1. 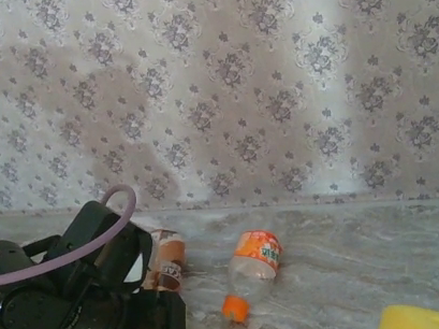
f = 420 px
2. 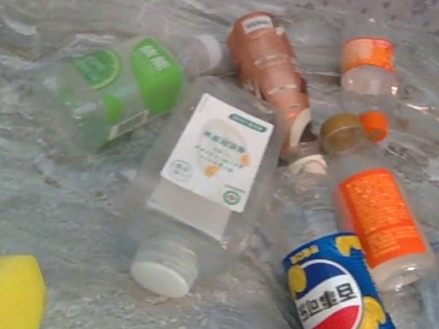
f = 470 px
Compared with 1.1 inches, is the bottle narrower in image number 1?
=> No.
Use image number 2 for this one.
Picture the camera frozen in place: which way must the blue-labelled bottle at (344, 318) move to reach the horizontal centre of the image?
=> left
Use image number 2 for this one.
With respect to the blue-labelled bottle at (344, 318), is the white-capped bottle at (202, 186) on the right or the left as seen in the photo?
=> left
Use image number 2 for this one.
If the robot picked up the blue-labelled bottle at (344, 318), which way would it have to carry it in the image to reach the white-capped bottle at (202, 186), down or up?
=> up
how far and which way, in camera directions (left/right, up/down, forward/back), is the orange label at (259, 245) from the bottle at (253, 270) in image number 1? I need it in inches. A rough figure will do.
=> 0 right; 1 up; 1 forward
